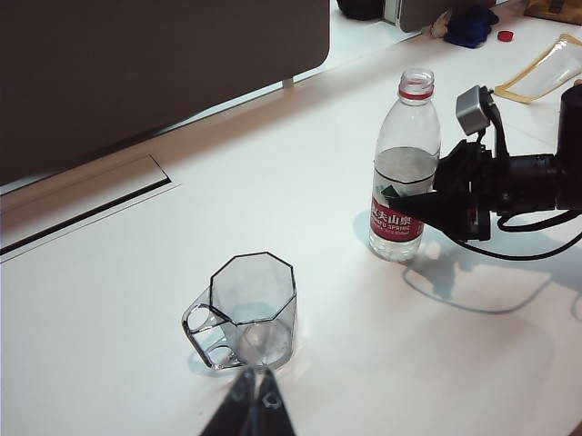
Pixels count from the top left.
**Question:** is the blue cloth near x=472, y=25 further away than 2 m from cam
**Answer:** no

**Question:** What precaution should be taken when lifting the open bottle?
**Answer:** Keep it upright and grip it gently.

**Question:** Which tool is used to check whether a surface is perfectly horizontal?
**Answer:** A spirit level

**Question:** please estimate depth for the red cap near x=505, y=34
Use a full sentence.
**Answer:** Relative to the camera, the red cap near x=505, y=34 sits at a depth of 0.959 m.

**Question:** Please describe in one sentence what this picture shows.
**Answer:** A black robotic gripper reaches toward an uncapped plastic water bottle on a white table, with a transparent grey mug standing nearby and the tips of another gripper visible at the bottom edge.

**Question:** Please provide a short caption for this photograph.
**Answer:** Robotic grippers with a bottle and mug

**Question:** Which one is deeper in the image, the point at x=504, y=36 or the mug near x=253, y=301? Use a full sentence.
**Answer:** Out of the mug near x=253, y=301 and the point at x=504, y=36, the one further from the camera is the point at x=504, y=36.

